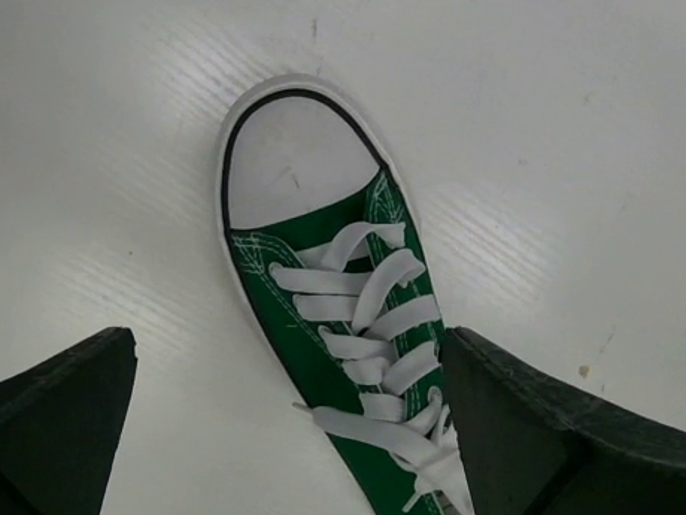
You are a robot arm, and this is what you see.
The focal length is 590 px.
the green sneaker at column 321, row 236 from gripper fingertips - 4 in
